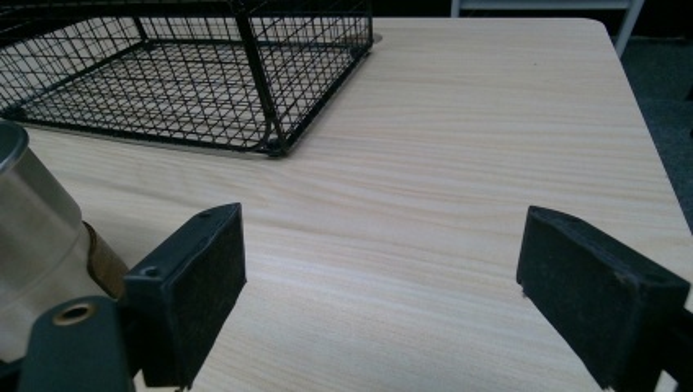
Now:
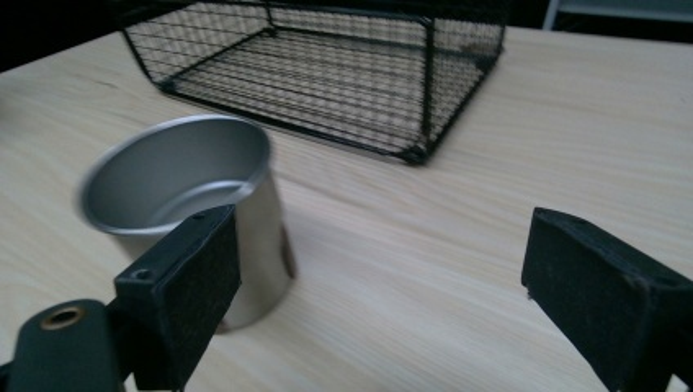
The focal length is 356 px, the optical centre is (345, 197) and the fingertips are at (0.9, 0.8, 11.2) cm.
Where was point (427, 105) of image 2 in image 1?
[263, 94]
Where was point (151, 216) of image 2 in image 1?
out of view
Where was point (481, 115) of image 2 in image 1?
[350, 99]
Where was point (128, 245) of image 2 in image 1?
out of view
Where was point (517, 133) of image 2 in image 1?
[384, 112]
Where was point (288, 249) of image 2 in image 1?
[99, 269]
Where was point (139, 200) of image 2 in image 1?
out of view
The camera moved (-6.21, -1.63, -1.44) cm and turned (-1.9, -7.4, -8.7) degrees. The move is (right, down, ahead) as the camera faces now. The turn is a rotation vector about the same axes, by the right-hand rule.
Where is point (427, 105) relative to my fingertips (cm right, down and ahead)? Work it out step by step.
Same point in image 1: (263, 94)
Lens distortion: small
Without the rotation = (263, 94) rotated by (1.9, 7.4, 8.7) degrees = (327, 75)
Disparity in x = 327 − 427 = -100 px
Pixels from centre = 327 − 345 = -18 px
Depth = (focal length × move right − pixels from centre × move ahead) ÷ disparity = (356 × (-6.21) − (-18) × (-1.44)) ÷ (-100) = (-2210.76 − 25.92) ÷ (-100) = -2236.68 ÷ (-100) = 22.4 cm
Right of the camera = (x − centre x) × depth ÷ focal length = (427 − 345) × 22.4 ÷ 356 = 5.2 cm
Down from the camera = (y − centre y) × depth ÷ focal length = (105 − 197) × 22.4 ÷ 356 = -5.8 cm
From the fingertips = (right, down, depth) − fingertips = (5.2, -5.8, 22.4) − (0.9, 0.8, 11.2) = (4.3, -6.6, 11.2) cm
Between the fingers? no
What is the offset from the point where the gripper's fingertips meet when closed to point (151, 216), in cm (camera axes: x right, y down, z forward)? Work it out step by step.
Same point in image 1: out of view, so can't triangulate
Depth ≈ 17.9 cm
Right of the camera = (x − centre x) × depth ÷ focal length = (151 − 345) × 17.9 ÷ 356 = -9.8 cm
Down from the camera = (y − centre y) × depth ÷ focal length = (216 − 197) × 17.9 ÷ 356 = 1.0 cm
From the fingertips = (right, down, depth) − fingertips = (-9.8, 1.0, 17.9) − (0.9, 0.8, 11.2) = (-10.7, 0.2, 6.7) cm
Between the fingers? no
